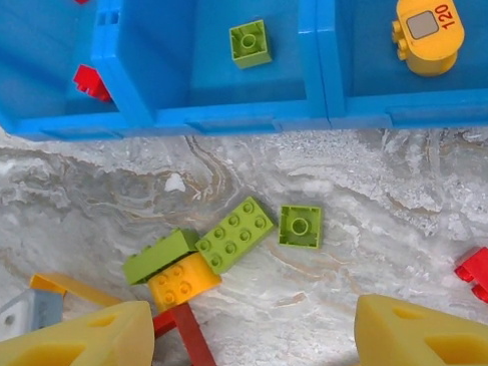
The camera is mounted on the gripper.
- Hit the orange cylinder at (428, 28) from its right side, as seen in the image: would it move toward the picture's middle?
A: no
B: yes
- B: yes
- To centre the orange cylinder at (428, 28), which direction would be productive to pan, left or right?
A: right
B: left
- A: right
